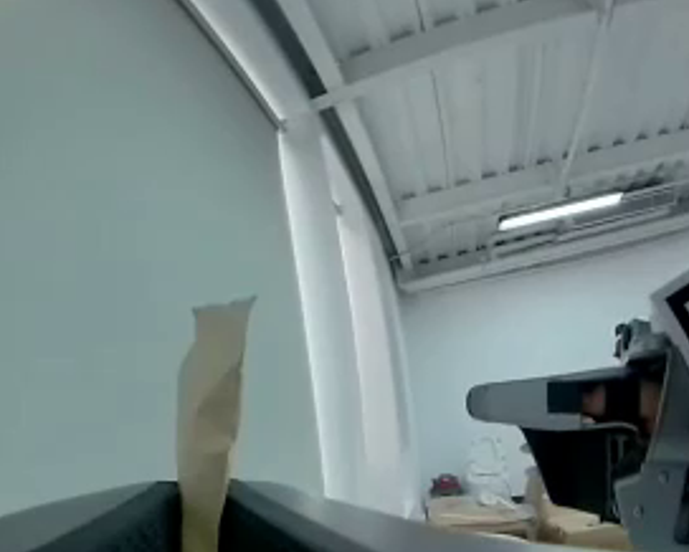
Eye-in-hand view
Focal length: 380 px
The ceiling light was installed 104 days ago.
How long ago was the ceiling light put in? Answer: 104 days ago
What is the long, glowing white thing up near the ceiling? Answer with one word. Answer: Light
I need to know which is nearer the camera, point (41, 254) or point (143, 132). Answer: Point (41, 254)
Which is nearer to us in this shot, the spot located at (203, 492) or point (396, 350)? Answer: The spot located at (203, 492)
Compare the depth of point (54, 434) and point (140, 92). Which is farther? Answer: Point (140, 92)
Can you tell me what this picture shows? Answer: A gripper holds a strip of beige tape or paper upright in a white-walled room with a metal ceiling, with another grey and black mechanical device and some cardboard boxes off to the right.
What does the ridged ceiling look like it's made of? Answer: Corrugated metal sheets
